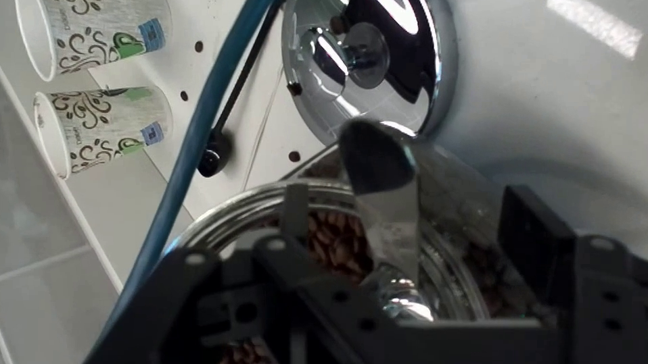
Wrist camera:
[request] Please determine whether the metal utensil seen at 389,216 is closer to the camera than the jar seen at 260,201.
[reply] yes
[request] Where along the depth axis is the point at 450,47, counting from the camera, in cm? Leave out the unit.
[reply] 25.2
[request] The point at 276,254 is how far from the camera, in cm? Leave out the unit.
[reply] 11.9
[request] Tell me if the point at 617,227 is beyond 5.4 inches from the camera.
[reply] yes
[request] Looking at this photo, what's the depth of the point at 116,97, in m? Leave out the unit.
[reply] 0.488
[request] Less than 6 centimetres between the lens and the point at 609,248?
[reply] no
